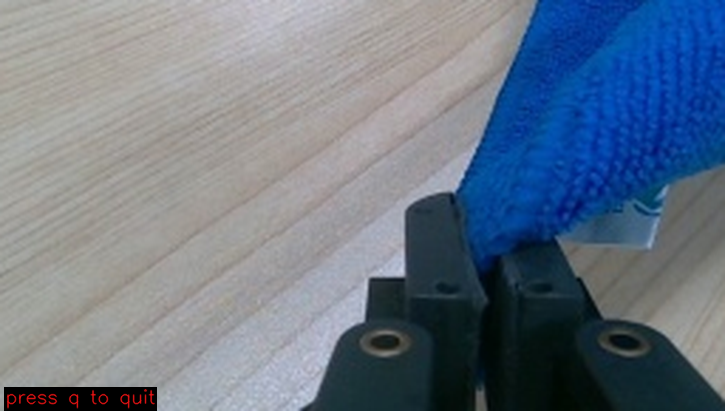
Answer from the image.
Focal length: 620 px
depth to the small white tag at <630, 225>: 108 mm
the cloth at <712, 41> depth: 93 mm
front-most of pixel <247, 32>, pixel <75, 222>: pixel <75, 222>
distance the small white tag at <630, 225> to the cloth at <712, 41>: 34 mm
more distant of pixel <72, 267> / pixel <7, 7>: pixel <7, 7>
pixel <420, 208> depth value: 107 mm
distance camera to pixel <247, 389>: 113 mm
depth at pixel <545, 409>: 76 mm
